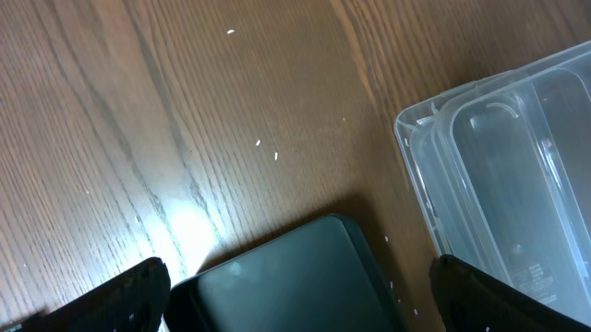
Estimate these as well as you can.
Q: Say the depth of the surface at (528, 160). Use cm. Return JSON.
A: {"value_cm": 29.1}
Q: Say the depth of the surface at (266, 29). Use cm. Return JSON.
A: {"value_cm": 29.2}
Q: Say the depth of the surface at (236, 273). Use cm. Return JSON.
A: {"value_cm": 29.5}
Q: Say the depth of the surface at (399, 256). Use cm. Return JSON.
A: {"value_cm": 29.6}
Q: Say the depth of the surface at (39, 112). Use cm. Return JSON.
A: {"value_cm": 29.3}
